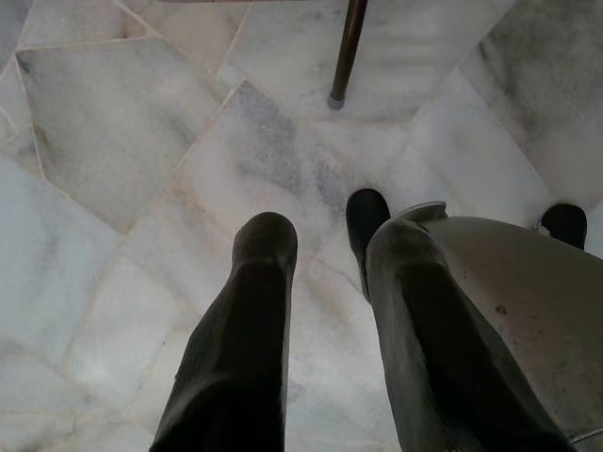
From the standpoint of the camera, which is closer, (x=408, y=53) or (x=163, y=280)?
(x=408, y=53)

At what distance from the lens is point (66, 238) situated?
2.167 feet

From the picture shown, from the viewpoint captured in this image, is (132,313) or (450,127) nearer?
(450,127)

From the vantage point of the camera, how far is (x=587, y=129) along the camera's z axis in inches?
23.38

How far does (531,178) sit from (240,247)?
2.118ft

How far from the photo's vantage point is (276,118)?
2.018ft

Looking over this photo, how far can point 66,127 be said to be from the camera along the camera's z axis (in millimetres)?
637

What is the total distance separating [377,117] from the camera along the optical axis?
607mm

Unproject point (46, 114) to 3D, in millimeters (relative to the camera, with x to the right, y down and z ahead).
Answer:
(-428, -186, 637)

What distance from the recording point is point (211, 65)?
2.004 ft

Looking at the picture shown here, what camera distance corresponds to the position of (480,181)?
24.08 inches

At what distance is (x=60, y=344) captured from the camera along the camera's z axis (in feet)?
2.26

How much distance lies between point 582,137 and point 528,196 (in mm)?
120

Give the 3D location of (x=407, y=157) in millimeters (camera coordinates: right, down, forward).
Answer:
(165, -109, 613)

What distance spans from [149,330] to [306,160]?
1.324 ft

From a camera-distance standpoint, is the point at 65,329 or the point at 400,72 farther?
the point at 65,329

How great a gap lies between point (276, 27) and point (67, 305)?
59.3 centimetres

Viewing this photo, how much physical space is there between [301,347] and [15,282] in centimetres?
52.0

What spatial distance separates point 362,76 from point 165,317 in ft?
1.71

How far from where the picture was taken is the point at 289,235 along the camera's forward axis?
0.312ft

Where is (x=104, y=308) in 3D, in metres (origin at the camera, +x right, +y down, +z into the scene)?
(-0.351, 0.145, 0.673)
